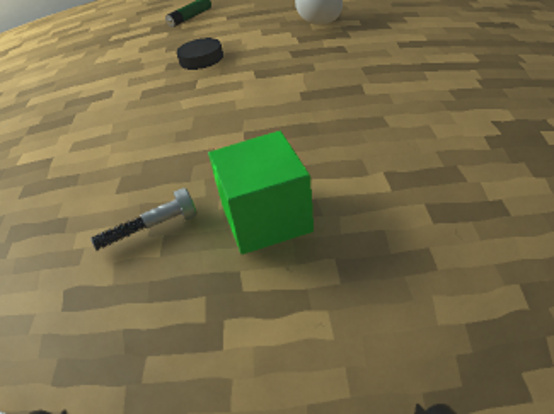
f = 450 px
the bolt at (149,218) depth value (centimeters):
20.7
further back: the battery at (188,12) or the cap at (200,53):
battery
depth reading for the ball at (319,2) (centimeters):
34.1
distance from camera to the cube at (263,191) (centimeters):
17.8
